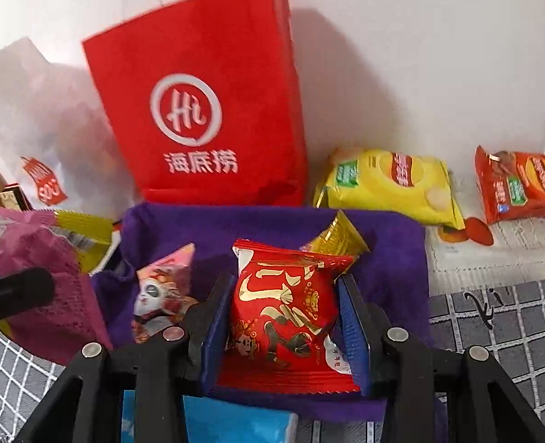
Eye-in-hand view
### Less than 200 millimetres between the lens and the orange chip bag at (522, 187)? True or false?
false

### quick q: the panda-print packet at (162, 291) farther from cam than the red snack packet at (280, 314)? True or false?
true

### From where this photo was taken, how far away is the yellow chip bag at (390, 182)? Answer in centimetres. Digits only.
31.6

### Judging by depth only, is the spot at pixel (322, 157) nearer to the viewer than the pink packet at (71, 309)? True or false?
false

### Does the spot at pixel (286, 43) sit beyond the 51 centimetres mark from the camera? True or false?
false

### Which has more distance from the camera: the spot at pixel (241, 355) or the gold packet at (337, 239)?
gold packet at (337, 239)

